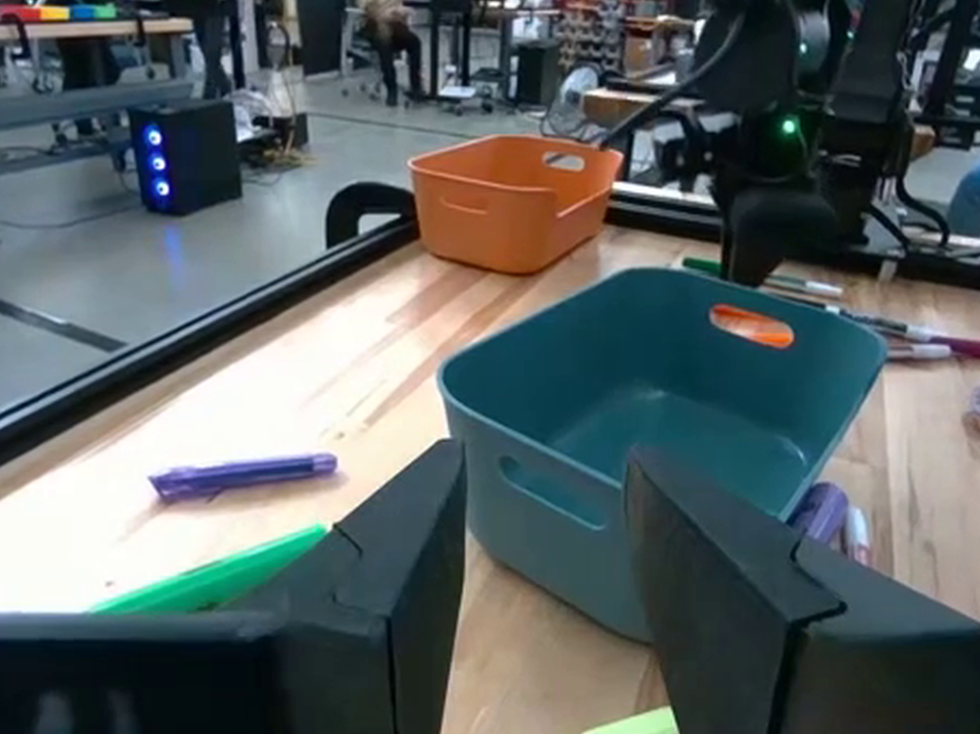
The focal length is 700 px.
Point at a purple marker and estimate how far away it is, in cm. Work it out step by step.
Pixel: (182, 481)
Opposite edges: (153, 488), (337, 457)
Span in the image = sqrt((337 - 153)**2 + (488 - 457)**2) = 187 px
Actual span ~ 8.7 cm
Depth = focal length * actual span / span in the image = 700 * 8.7 / 187 = 32.6 cm
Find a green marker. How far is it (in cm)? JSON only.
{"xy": [197, 590], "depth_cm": 27.1}
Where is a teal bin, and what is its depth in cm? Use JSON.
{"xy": [615, 373], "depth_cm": 42.2}
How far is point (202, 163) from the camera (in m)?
3.613
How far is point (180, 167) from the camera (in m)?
3.517
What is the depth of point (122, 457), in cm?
36.0
